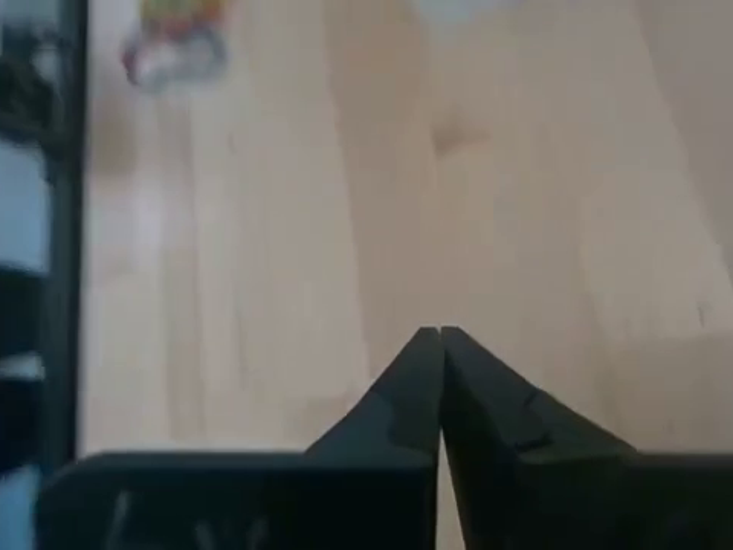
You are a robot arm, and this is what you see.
The surface at (365, 176) appears at a camera distance of 24 centimetres.
The surface at (248, 23) appears at a camera distance of 29 centimetres.
The surface at (553, 69) appears at a camera distance of 21 centimetres.
The surface at (379, 416) appears at a camera distance of 7 centimetres.
The surface at (258, 365) appears at a camera distance of 24 centimetres.
